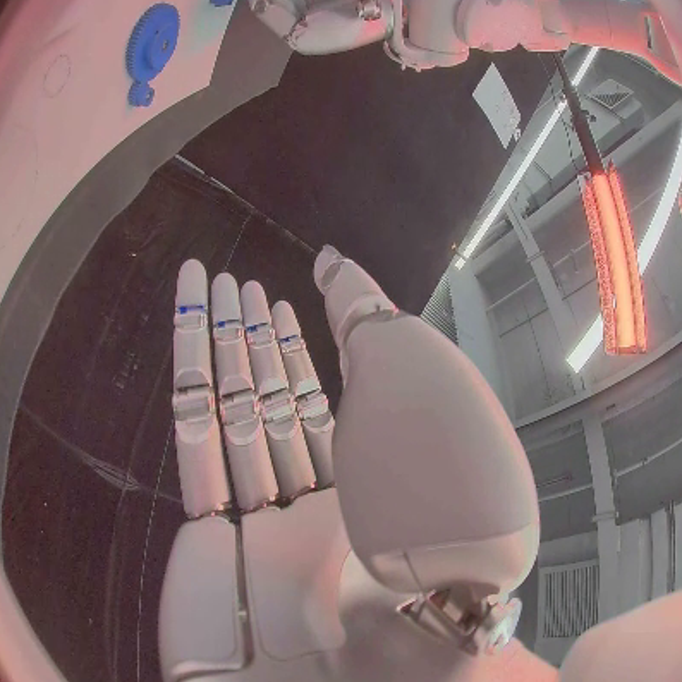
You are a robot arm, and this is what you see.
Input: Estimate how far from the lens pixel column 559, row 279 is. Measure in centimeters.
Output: about 188.7 cm
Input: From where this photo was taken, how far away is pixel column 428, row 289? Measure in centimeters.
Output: about 121.9 cm
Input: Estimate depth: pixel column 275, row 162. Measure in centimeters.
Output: about 81.9 cm
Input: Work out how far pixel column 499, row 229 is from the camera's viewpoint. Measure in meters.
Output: about 2.643 m
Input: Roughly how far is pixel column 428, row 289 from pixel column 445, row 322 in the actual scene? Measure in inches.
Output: about 25.2 in
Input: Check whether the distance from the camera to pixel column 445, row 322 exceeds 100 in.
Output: no
